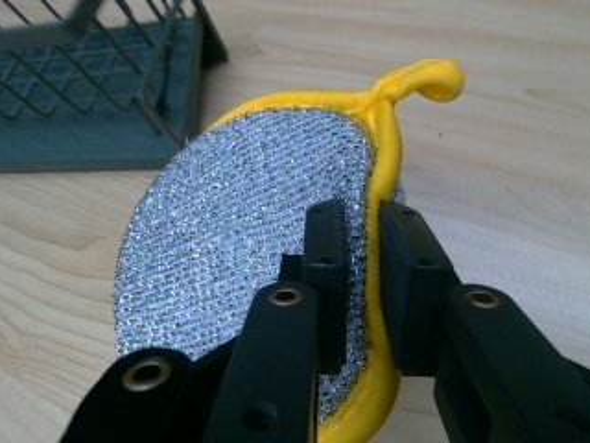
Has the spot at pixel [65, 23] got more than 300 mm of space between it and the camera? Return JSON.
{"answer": false}
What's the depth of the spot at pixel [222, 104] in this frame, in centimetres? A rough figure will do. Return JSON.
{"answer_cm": 27}
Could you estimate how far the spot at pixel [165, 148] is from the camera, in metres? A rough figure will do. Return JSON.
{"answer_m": 0.25}
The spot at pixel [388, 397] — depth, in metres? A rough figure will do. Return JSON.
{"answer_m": 0.09}
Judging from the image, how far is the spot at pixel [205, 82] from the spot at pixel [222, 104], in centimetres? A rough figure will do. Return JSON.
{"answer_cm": 3}
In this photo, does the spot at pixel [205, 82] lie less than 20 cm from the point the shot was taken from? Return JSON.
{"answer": false}
